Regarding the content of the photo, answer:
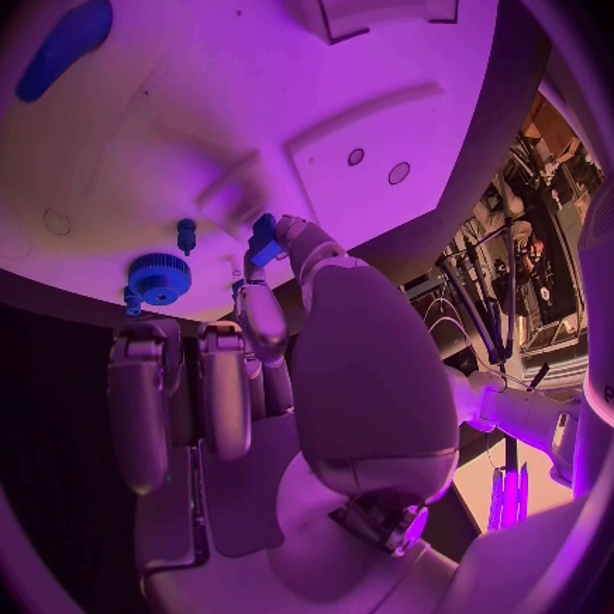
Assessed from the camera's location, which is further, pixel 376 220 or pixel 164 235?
pixel 376 220

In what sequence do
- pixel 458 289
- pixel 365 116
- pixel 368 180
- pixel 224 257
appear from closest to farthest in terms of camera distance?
pixel 365 116 < pixel 368 180 < pixel 224 257 < pixel 458 289

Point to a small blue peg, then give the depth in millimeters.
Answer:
(186,233), 115 millimeters

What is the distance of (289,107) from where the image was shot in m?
0.081

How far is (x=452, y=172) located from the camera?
0.171 m

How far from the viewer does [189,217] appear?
0.116 meters

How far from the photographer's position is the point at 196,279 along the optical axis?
0.186m

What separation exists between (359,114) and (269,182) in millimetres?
67

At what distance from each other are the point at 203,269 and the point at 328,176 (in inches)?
5.53

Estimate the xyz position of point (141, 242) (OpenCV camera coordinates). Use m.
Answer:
(-0.130, -0.041, 0.111)

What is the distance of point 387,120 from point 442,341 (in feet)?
4.921

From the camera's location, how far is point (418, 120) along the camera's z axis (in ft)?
0.311

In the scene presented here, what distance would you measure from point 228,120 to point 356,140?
0.078 metres

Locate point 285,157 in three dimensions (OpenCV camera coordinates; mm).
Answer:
(-13, -78, 107)

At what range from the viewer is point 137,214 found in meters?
0.091

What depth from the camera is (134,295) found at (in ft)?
0.462

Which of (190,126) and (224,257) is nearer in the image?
(190,126)

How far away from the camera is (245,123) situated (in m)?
0.080

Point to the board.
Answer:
(244, 93)

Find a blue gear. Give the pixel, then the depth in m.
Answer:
(158, 278), 0.133 m
